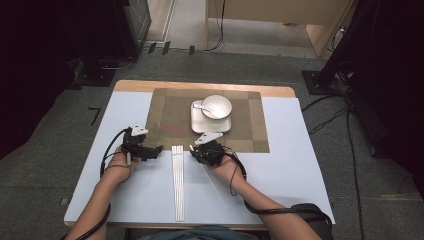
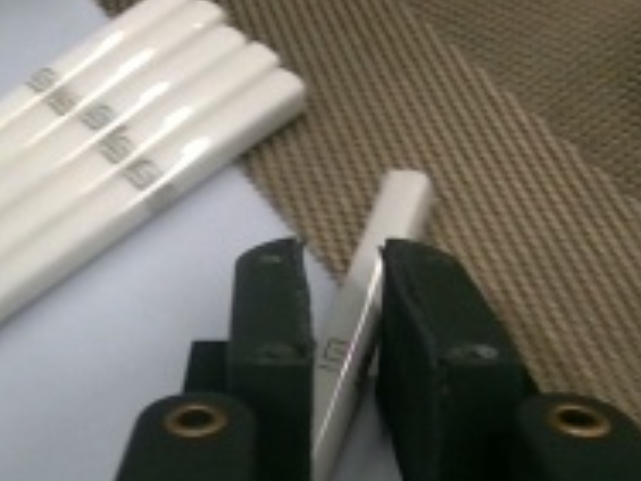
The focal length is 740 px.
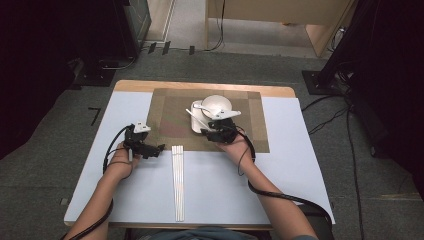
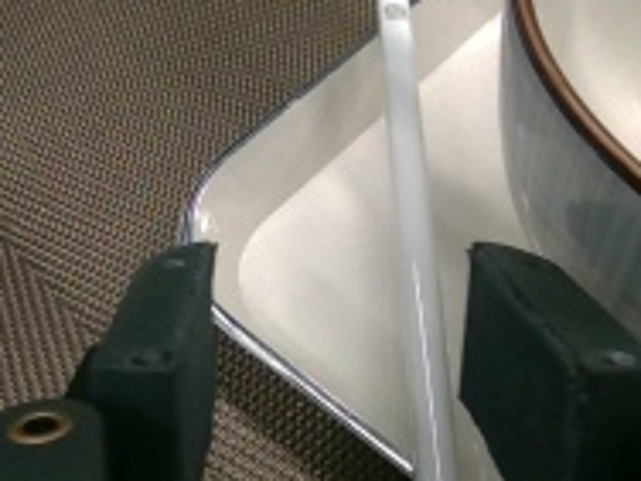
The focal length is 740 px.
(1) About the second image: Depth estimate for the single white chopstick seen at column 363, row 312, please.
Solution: 9.6 centimetres
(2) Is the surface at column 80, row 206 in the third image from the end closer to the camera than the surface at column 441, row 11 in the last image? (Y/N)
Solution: Y
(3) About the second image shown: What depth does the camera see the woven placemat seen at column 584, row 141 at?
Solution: 13.3 centimetres
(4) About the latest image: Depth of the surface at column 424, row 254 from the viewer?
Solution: 12.7 centimetres
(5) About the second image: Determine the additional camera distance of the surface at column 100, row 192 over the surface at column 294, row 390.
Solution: 4.7 centimetres
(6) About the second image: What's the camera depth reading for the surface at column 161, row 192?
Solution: 12.1 centimetres
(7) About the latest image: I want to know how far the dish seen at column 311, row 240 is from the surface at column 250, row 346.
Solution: 3.9 centimetres
